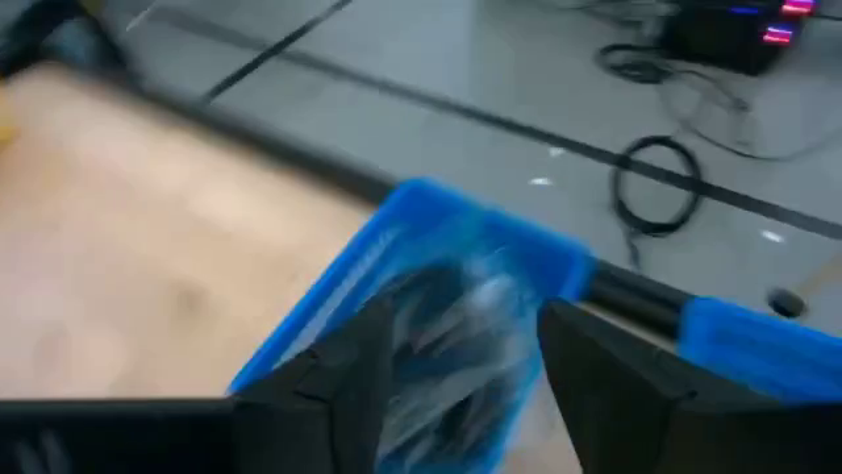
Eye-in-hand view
fingertips to the blue bin @ [557, 262] - 13 centimeters.
